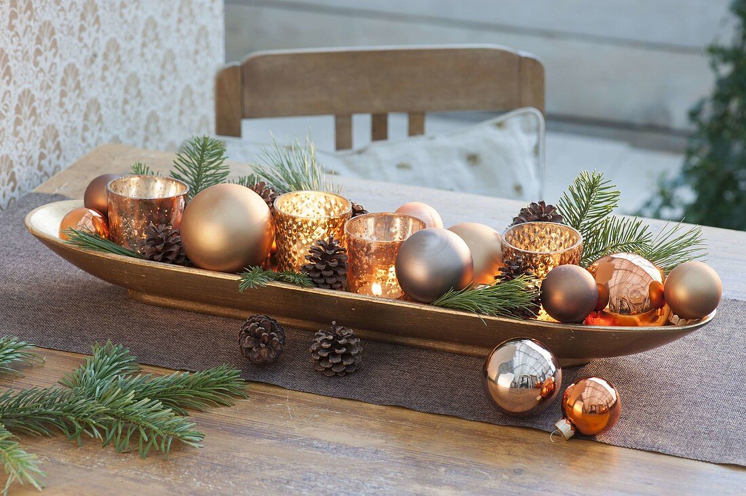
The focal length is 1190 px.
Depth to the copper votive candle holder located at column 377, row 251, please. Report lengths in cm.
Roughly 100.1 cm.
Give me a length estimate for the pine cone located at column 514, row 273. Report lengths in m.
Roughly 0.051 m at its longest.
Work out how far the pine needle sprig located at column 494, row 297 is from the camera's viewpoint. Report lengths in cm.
Estimated at 95.9 cm.
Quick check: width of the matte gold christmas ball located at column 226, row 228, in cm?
I'd say 7.9 cm.
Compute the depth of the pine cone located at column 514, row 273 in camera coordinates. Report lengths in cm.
It's about 97.8 cm away.
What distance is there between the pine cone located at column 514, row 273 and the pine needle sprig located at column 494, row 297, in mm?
Close to 32 mm.
